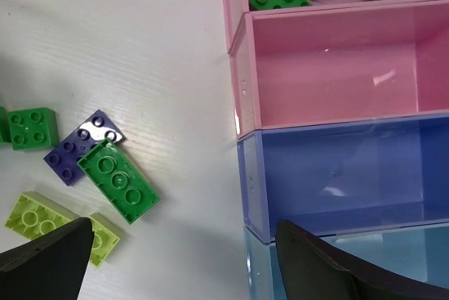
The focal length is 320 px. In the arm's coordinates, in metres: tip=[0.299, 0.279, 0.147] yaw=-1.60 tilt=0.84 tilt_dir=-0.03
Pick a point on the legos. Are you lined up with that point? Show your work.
Legos: pixel (118, 181)
Spot straight below the gripper: (188, 203)
Error right in the picture ≈ -0.056 m
Error up in the picture ≈ 0.018 m
Picture right, in the arm's axes = (cos(yaw), sin(yaw)) = (cos(-1.60), sin(-1.60)) = (-0.029, -1.000)
Picture up, in the arm's axes = (-sin(yaw), cos(yaw)) = (1.000, -0.029)
Move = error right × picture right + error up × picture up = -0.056 × (-0.029, -1.000) + 0.018 × (1.000, -0.029) = (0.020, 0.055) m
Goal = tip + move = (0.299, 0.279) + (0.020, 0.055) = (0.319, 0.334) m
Length of the move = √(0.020² + 0.055²) = 0.059 m
Lined up (within 0.02 m)? 0.059 ≥ 0.02, so no
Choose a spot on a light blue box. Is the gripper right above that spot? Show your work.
Light blue box: pixel (260, 278)
Spot straight below the gripper: (188, 203)
Error right in the picture ≈ 0.055 m
Error up in the picture ≈ -0.052 m
Picture right, in the arm's axes = (cos(yaw), sin(yaw)) = (cos(-1.60), sin(-1.60)) = (-0.029, -1.000)
Picture up, in the arm's axes = (-sin(yaw), cos(yaw)) = (1.000, -0.029)
Move = error right × picture right + error up × picture up = 0.055 × (-0.029, -1.000) + (-0.052) × (1.000, -0.029) = (-0.054, -0.053) m
Goal = tip + move = (0.299, 0.279) + (-0.054, -0.053) = (0.245, 0.226) m
Length of the move = √((-0.054)² + (-0.053)²) = 0.076 m
Lined up (within 0.02 m)? 0.076 ≥ 0.02, so no
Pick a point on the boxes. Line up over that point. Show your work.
Boxes: pixel (246, 73)
Spot straight below the gripper: (188, 203)
Error right in the picture ≈ 0.039 m
Error up in the picture ≈ 0.092 m
Picture right, in the arm's axes = (cos(yaw), sin(yaw)) = (cos(-1.60), sin(-1.60)) = (-0.029, -1.000)
Picture up, in the arm's axes = (-sin(yaw), cos(yaw)) = (1.000, -0.029)
Move = error right × picture right + error up × picture up = 0.039 × (-0.029, -1.000) + 0.092 × (1.000, -0.029) = (0.091, -0.042) m
Goal = tip + move = (0.299, 0.279) + (0.091, -0.042) = (0.390, 0.237) m
Length of the move = √(0.091² + (-0.042)²) = 0.100 m
Already lined up (within 0.02 m)? 0.100 ≥ 0.02, so no
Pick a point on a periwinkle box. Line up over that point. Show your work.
Periwinkle box: pixel (253, 176)
Spot straight below the gripper: (188, 203)
Error right in the picture ≈ 0.046 m
Error up in the picture ≈ 0.023 m
Picture right, in the arm's axes = (cos(yaw), sin(yaw)) = (cos(-1.60), sin(-1.60)) = (-0.029, -1.000)
Picture up, in the arm's axes = (-sin(yaw), cos(yaw)) = (1.000, -0.029)
Move = error right × picture right + error up × picture up = 0.046 × (-0.029, -1.000) + 0.023 × (1.000, -0.029) = (0.022, -0.047) m
Goal = tip + move = (0.299, 0.279) + (0.022, -0.047) = (0.321, 0.232) m
Length of the move = √(0.022² + (-0.047)²) = 0.052 m
Already lined up (within 0.02 m)? 0.052 ≥ 0.02, so no
